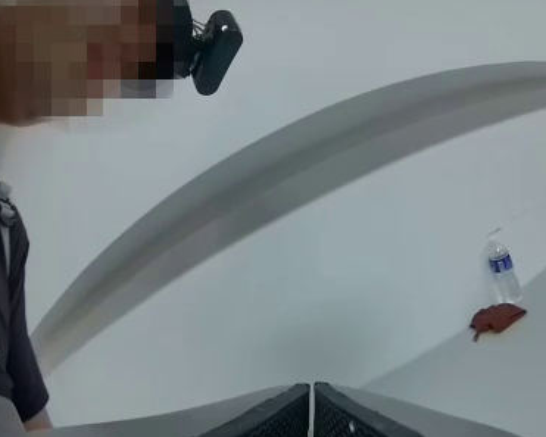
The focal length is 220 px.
### Can you tell how far the spot at x=190, y=116 is from the camera?
A: 0.285 meters B: 0.509 meters
B: 0.509 meters

### The spot at x=373, y=290: less than 0.31 meters from camera?
A: Yes B: No
B: No

### What is the distance between the camera and the spot at x=295, y=86?
A: 0.500 meters B: 0.335 meters
A: 0.500 meters

### I'd like the distance from the camera to the spot at x=109, y=161.
A: 0.527 meters B: 0.271 meters
A: 0.527 meters

### The spot at x=431, y=197 is less than 1 meter from camera, true?
A: Yes B: No
A: Yes

### camera to the spot at x=174, y=387 distance pls
A: 2.142 meters B: 0.282 meters C: 0.554 meters D: 1.089 meters
C: 0.554 meters

